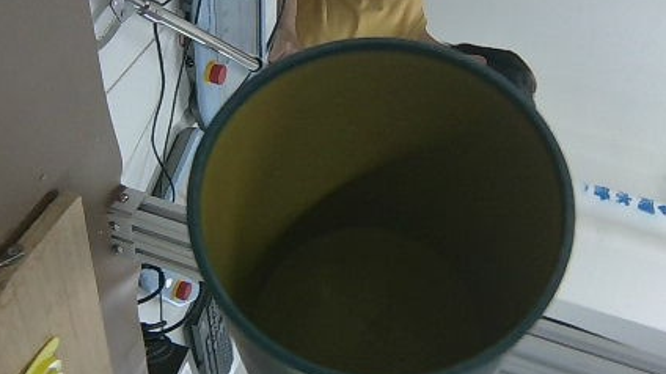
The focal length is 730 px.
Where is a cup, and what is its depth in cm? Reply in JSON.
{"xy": [380, 214], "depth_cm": 20.7}
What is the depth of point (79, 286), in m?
0.598
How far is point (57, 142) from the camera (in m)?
0.534
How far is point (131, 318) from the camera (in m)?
0.764
